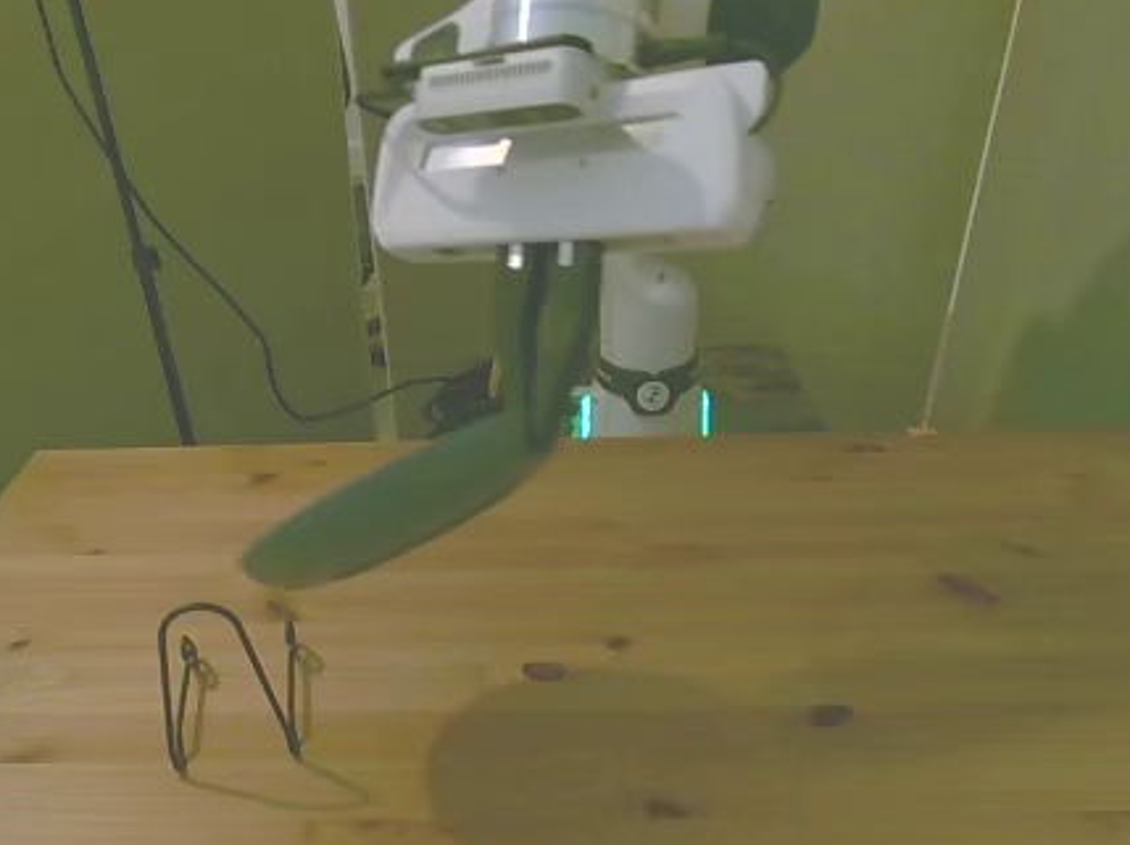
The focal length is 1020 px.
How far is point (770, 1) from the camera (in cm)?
53.6
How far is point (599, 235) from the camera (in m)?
0.50
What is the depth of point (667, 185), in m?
0.46
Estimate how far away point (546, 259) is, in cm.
49.2
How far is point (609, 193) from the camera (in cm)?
46.9
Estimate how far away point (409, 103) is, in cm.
52.2
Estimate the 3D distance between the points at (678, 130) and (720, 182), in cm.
3.4
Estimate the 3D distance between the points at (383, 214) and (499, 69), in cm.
9.2
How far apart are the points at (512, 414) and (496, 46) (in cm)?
17.2
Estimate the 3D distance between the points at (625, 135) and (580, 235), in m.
0.05
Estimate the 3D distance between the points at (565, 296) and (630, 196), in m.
0.06
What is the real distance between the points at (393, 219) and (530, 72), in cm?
10.1
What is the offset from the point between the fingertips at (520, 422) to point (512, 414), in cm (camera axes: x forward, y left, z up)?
-1.0, 0.4, 0.3
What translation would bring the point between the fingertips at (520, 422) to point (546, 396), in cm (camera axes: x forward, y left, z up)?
-0.1, -1.3, 1.3
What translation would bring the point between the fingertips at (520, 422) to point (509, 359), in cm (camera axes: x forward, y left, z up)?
-0.7, 0.5, 3.0
